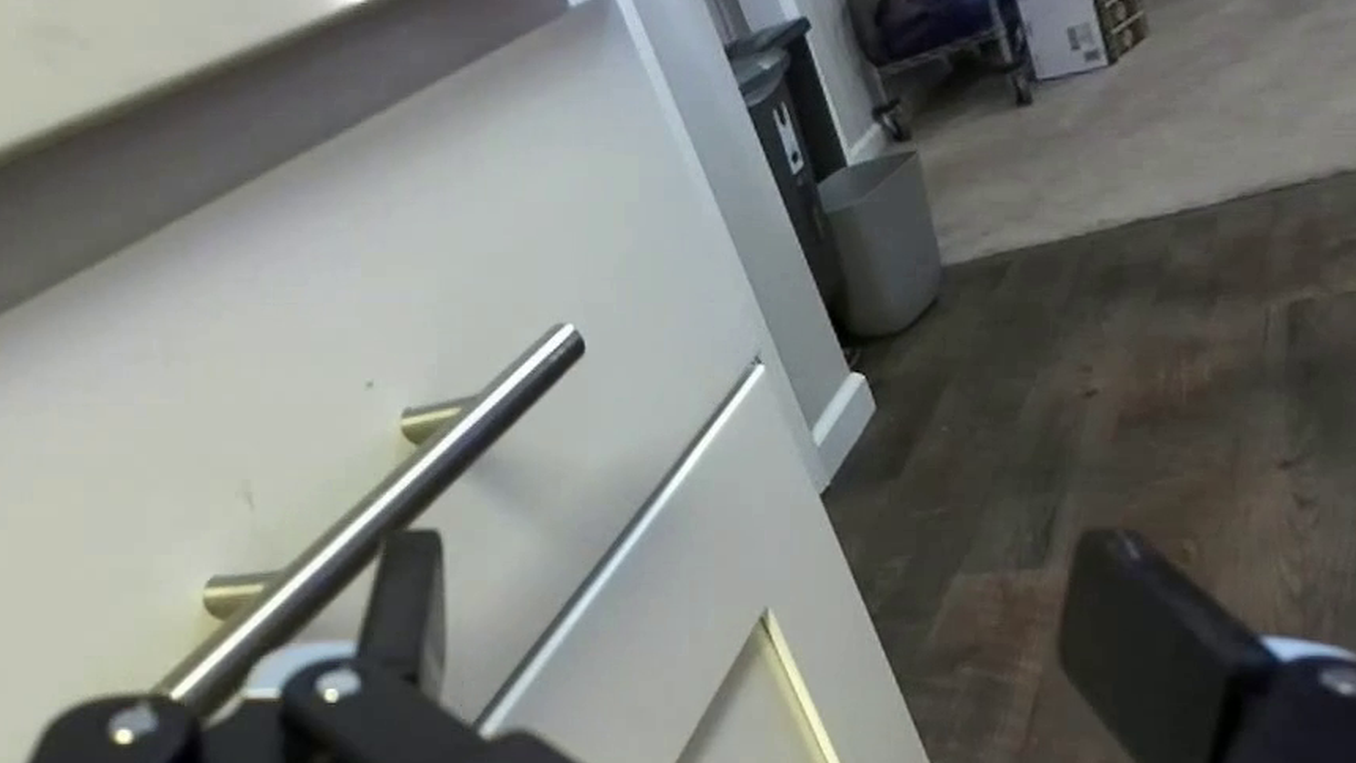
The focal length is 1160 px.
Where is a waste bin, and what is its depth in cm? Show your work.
Location: (877, 200)
Opposite edges: (871, 160), (893, 331)
Apparent size = sqrt((893 - 871)^2 + (331 - 160)^2) = 172 px
Physical size ≈ 32.2 cm
Distance from the camera = focal length * physical size / apparent size = 1160 * 32.2 / 172 = 217.2 cm
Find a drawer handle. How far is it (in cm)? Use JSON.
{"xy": [275, 610], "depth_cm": 23.2}
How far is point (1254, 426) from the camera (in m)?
1.473
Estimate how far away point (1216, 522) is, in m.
1.350
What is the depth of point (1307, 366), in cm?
153.6
